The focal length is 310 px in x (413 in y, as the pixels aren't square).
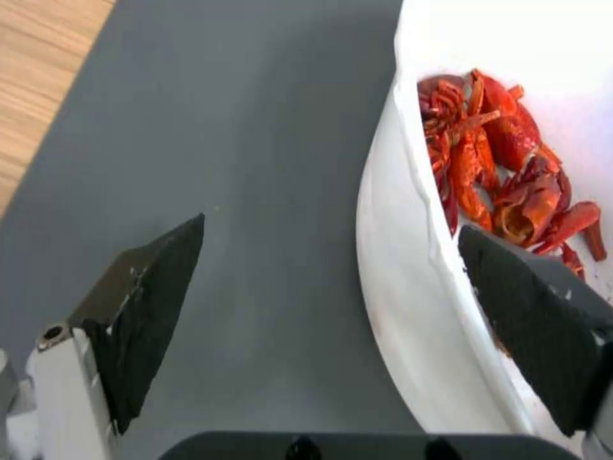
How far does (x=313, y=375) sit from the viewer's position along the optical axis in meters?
0.160

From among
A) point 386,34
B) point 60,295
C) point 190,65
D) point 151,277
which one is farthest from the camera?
point 386,34

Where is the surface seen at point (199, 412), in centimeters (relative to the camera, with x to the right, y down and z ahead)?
(-4.9, 6.3, 14.3)

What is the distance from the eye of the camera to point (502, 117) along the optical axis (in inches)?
7.61

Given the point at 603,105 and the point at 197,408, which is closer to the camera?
the point at 197,408

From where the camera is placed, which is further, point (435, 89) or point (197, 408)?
point (435, 89)

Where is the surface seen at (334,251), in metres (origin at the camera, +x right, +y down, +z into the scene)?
(0.017, 0.008, 0.181)

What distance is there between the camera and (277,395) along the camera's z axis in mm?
153

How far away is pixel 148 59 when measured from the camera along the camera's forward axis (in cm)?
18.5

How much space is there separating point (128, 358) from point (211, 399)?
0.076 m

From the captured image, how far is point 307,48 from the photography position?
0.218 meters

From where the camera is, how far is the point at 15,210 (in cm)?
14.6

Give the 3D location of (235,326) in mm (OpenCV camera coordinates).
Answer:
(-36, 36, 157)

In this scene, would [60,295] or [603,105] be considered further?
[603,105]

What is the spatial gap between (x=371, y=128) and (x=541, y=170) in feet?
0.346

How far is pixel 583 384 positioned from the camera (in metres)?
0.070

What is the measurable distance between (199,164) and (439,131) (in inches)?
5.60

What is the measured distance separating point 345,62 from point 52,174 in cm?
18.3

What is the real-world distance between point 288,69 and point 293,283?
0.111 m

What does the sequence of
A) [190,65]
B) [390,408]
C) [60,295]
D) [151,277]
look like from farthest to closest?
[190,65]
[390,408]
[60,295]
[151,277]

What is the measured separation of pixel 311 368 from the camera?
16.1 cm

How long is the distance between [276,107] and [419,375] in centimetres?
14.2

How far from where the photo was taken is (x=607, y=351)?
0.218 feet
